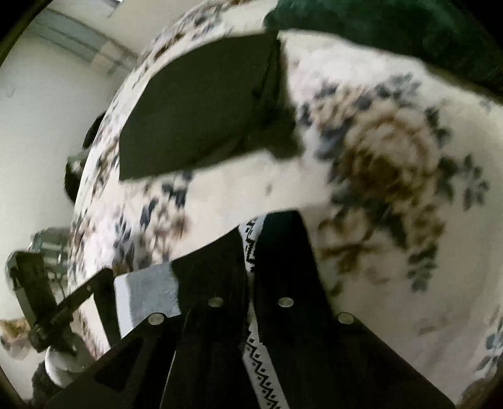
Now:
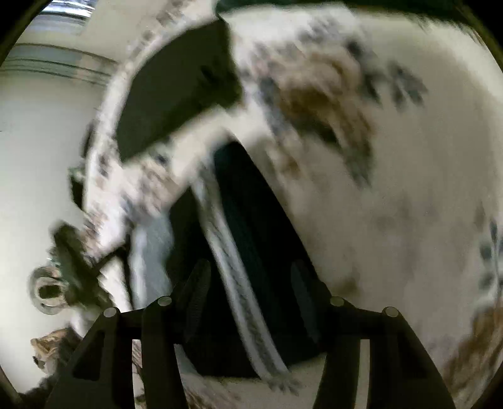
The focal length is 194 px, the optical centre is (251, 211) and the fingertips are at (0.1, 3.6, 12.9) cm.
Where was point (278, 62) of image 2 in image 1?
[345, 110]
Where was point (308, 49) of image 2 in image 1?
[383, 105]
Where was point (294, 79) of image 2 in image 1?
[363, 138]
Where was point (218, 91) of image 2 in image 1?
[265, 127]
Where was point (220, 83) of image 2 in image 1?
[273, 118]
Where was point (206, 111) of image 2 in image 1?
[245, 148]
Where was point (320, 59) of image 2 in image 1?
[395, 122]
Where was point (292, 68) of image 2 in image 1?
[362, 124]
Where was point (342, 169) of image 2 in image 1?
[402, 266]
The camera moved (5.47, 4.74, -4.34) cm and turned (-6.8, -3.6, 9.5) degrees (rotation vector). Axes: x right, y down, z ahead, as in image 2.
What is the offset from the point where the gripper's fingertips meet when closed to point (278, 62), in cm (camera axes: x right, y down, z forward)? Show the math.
Same point in image 1: (345, 110)
Lens distortion: too large to triangulate
Estimated depth ≈ 19.2 cm
Right of the camera ≈ 3.4 cm
Down from the camera ≈ -19.0 cm
Offset = (right, down, depth) - fingertips = (3.4, -19.0, 19.2) - (0.1, 3.6, 12.9) = (3.3, -22.6, 6.3) cm
Between the fingers? no
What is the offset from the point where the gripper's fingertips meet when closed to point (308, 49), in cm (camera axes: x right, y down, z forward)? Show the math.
Same point in image 1: (383, 105)
Lens distortion: too large to triangulate
Estimated depth ≈ 16.8 cm
Right of the camera ≈ 7.0 cm
Down from the camera ≈ -19.8 cm
Offset = (right, down, depth) - fingertips = (7.0, -19.8, 16.8) - (0.1, 3.6, 12.9) = (6.9, -23.4, 3.9) cm
Between the fingers? no
